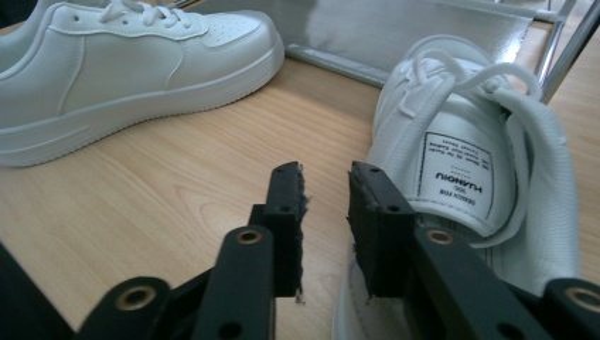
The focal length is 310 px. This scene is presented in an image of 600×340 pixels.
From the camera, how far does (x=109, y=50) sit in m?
0.231

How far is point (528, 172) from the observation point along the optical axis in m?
0.134

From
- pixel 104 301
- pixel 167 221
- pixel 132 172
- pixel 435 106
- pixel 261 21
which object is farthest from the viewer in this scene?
pixel 261 21

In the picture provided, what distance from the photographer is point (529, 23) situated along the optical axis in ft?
1.291

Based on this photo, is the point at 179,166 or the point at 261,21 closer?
the point at 179,166

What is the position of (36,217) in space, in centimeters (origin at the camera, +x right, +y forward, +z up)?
(-19.2, 22.3, -3.5)

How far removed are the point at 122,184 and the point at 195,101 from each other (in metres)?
0.098

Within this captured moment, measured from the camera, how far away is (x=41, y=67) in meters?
0.215

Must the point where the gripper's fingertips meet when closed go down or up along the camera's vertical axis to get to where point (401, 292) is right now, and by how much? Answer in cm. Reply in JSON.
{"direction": "down", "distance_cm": 2.4}

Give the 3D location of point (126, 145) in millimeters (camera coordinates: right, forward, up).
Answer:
(-152, 270, 21)

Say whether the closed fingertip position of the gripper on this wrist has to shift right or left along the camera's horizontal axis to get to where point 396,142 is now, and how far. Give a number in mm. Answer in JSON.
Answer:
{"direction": "right", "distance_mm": 33}

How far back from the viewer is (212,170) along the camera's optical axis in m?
0.247

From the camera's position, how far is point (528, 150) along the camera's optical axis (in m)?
0.131

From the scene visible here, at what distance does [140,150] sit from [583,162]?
1.188 feet

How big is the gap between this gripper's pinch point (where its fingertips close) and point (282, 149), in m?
0.152

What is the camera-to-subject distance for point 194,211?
0.221m

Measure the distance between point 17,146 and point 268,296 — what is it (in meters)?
0.289

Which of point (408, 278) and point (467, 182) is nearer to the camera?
point (408, 278)

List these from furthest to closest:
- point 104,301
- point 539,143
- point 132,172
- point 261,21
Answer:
point 261,21 > point 132,172 > point 539,143 > point 104,301

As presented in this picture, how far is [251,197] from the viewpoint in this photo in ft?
0.750

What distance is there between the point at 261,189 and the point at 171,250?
7.4 centimetres

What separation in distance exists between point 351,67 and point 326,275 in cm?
22.9

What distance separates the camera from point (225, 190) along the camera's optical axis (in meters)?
0.233

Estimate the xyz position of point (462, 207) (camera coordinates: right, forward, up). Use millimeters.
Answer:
(59, 112, -14)

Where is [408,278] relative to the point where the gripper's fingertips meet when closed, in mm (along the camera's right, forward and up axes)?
(18, -38, -20)

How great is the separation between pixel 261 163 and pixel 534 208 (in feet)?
0.594
